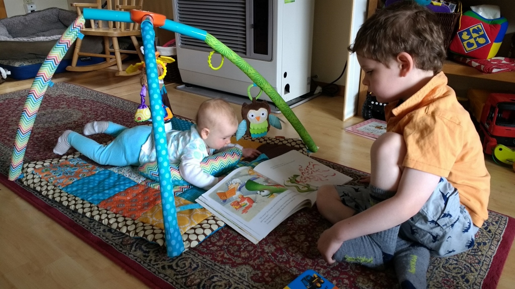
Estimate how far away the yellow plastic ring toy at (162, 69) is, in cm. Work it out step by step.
Opposite edges: (159, 59), (161, 80)
True size ~ 8.2 cm
Apparent size = sqrt((161 - 159)**2 + (80 - 59)**2) = 21 px
Focal length ~ 380 px
Depth = focal length * true size / apparent size = 380 * 8.2 / 21 = 148.4 cm
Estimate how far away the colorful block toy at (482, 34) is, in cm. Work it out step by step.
Opposite edges: (474, 11), (457, 54)
True size ~ 18.8 cm
Apparent size = sqrt((474 - 457)**2 + (54 - 11)**2) = 46 px
Depth = focal length * true size / apparent size = 380 * 18.8 / 46 = 155.3 cm
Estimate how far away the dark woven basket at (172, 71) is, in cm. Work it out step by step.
Opposite edges: (171, 56), (177, 83)
True size ~ 19.9 cm
Apparent size = sqrt((177 - 171)**2 + (83 - 56)**2) = 28 px
Depth = focal length * true size / apparent size = 380 * 19.9 / 28 = 270.1 cm
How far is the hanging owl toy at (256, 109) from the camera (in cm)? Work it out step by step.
Opposite edges: (254, 82), (254, 138)
True size ~ 23.3 cm
Apparent size = 138 - 82 = 56 px
Depth = focal length * true size / apparent size = 380 * 23.3 / 56 = 158.1 cm
